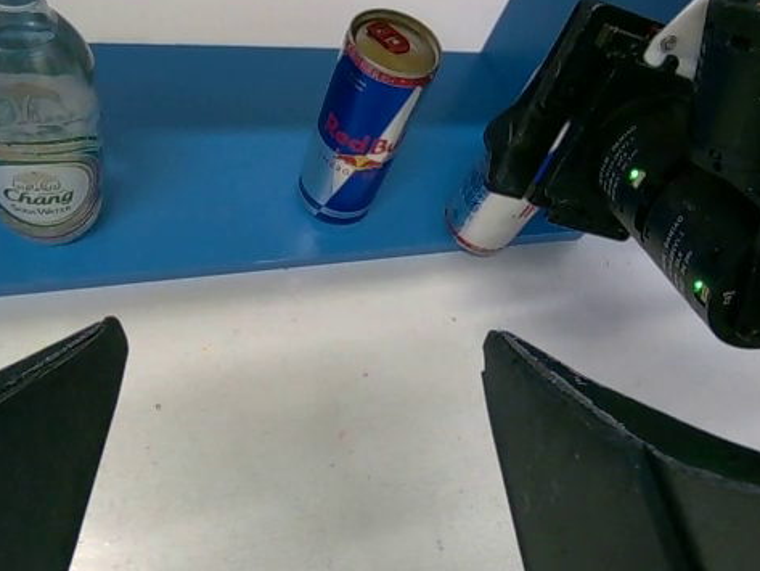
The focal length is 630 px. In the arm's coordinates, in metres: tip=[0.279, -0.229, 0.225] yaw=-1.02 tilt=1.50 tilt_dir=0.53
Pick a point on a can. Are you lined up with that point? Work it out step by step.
Can: at (388, 61)
Spot straight below the gripper: (200, 532)
Gap right in the picture ≈ 0.050 m
Gap up in the picture ≈ 0.194 m
Picture right, in the arm's axes = (cos(yaw), sin(yaw)) = (cos(-1.02), sin(-1.02)) = (0.523, -0.852)
Picture up, in the arm's axes = (-sin(yaw), cos(yaw)) = (0.852, 0.523)
Move = gap right · picture right + gap up · picture up = 0.050 · (0.523, -0.852) + 0.194 · (0.852, 0.523) = (0.191, 0.059) m
New position = tip + move = (0.279, -0.229) + (0.191, 0.059) = (0.470, -0.170) m
Distance to move = √(0.191² + 0.059²) = 0.200 m
Lined up (within 0.02 m)? 0.200 ≥ 0.02, so no
